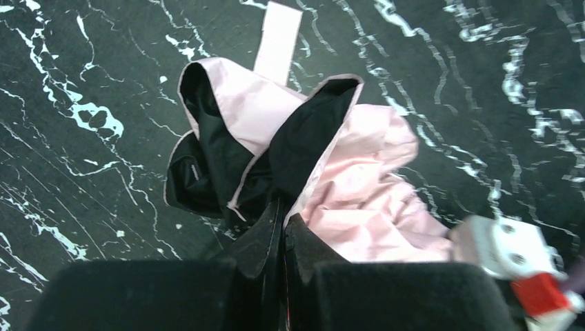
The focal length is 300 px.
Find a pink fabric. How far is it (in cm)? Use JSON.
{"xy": [379, 207], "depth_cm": 22.2}
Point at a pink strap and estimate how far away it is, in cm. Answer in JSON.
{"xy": [281, 24], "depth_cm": 25.7}
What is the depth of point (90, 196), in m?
0.248
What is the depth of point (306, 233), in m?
0.098
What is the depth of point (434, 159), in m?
0.290
